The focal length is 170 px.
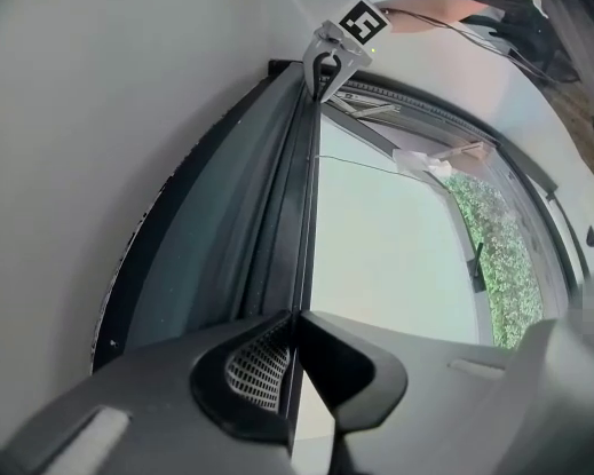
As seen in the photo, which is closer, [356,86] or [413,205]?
[356,86]

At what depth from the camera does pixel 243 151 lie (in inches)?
5.14

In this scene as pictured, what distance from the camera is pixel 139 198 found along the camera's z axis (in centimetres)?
12.1

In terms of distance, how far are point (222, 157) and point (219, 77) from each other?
0.653 ft

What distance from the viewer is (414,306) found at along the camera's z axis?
11.83 inches

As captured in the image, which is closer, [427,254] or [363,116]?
[427,254]

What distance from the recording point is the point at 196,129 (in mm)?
180

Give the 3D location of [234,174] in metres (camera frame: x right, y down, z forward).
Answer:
(-0.048, -0.048, 0.121)

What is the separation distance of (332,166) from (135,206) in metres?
0.366

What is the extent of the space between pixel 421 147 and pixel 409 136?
0.063m

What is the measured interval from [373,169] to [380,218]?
0.172 m

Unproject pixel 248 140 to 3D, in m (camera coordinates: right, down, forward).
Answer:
(-0.042, -0.086, 0.136)

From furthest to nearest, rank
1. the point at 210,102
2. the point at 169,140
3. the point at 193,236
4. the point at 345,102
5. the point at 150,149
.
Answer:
the point at 345,102
the point at 210,102
the point at 169,140
the point at 150,149
the point at 193,236

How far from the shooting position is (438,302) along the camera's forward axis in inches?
13.25

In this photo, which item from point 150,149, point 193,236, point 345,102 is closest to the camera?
point 193,236

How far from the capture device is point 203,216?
0.105 m

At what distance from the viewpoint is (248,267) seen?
11.1cm

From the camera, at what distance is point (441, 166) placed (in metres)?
0.510

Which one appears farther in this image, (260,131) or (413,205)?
(413,205)

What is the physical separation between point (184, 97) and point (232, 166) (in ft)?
0.431

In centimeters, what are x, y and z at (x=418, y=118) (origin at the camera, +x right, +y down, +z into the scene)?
(38.5, -37.0, 41.1)

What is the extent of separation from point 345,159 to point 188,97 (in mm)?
364

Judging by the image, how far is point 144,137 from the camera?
11.0 cm
